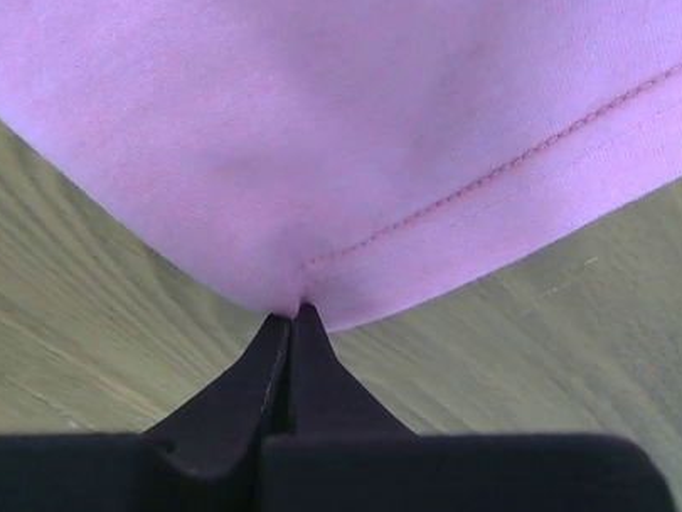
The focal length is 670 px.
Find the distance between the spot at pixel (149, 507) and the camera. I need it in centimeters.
Roughly 3.9 cm.
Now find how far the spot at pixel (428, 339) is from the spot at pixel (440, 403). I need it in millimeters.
Around 28 mm.
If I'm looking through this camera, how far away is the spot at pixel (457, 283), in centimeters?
That's 14.6 cm.
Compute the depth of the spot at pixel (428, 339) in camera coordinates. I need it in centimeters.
16.2 cm or so.
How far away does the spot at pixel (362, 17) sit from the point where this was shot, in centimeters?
About 10.4 cm from the camera.
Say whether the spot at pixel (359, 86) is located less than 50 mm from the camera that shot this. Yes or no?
no
